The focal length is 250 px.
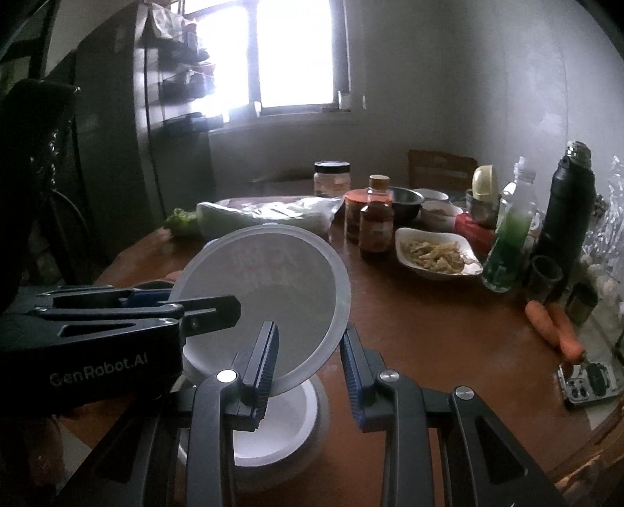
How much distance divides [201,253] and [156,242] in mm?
531

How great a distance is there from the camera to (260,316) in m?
0.174

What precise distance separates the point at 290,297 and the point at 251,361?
3.58 inches

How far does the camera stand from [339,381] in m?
0.244

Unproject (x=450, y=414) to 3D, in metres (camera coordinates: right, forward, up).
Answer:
(0.045, 0.059, -0.051)

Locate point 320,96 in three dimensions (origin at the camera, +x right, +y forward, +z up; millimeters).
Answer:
(55, 1316, 964)

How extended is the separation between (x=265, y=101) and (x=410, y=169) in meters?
0.971

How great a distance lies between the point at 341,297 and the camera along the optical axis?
12.4 centimetres

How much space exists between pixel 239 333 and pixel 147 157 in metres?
1.013

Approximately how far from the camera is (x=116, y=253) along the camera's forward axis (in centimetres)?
100.6

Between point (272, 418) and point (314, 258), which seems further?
point (272, 418)

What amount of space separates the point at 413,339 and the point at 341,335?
0.742 ft

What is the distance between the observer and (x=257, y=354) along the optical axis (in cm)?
9.2

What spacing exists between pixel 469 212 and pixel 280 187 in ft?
3.752

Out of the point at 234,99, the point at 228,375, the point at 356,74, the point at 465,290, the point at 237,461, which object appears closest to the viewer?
the point at 228,375

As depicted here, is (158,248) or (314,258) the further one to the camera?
(158,248)

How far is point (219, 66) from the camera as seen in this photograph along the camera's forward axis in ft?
3.940

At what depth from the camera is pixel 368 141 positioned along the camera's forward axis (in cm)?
130.9

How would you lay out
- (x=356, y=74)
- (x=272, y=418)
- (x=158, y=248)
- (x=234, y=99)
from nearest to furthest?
1. (x=272, y=418)
2. (x=158, y=248)
3. (x=356, y=74)
4. (x=234, y=99)

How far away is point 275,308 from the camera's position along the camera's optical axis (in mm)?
176

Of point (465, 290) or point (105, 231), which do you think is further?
point (105, 231)

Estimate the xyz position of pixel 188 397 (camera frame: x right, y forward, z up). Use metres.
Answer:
(-0.042, 0.067, -0.048)

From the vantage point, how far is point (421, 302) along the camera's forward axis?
0.349 metres
